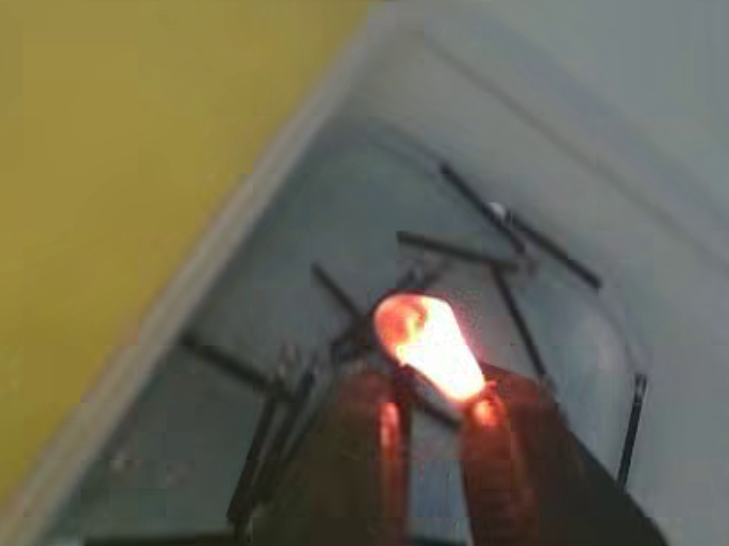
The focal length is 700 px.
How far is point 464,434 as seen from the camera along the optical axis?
88 millimetres

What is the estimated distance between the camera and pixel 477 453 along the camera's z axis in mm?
83

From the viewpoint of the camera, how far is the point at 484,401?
0.085m

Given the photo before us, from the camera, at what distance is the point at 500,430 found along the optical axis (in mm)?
79

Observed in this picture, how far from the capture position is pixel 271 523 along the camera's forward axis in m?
0.070

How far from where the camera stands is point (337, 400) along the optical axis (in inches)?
3.42

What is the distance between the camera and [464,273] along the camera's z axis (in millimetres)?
202
